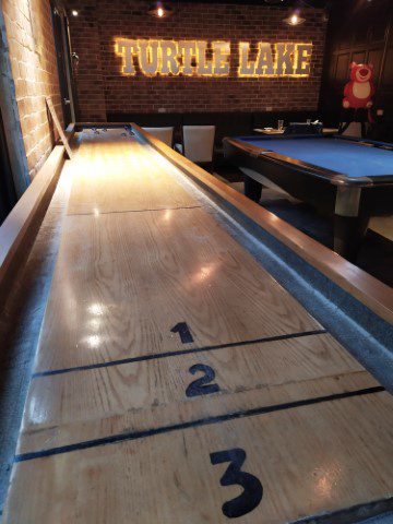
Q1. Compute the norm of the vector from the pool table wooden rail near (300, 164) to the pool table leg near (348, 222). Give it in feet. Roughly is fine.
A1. roughly 2 ft

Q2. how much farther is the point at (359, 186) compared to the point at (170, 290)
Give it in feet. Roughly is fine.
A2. roughly 4 ft

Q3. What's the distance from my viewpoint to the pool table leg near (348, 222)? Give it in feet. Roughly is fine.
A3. roughly 11 ft

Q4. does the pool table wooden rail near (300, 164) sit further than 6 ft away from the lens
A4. yes

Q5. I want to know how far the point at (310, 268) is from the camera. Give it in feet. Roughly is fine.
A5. roughly 7 ft

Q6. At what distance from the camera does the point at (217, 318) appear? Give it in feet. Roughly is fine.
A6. roughly 7 ft

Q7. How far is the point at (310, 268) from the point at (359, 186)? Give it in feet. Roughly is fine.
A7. roughly 4 ft

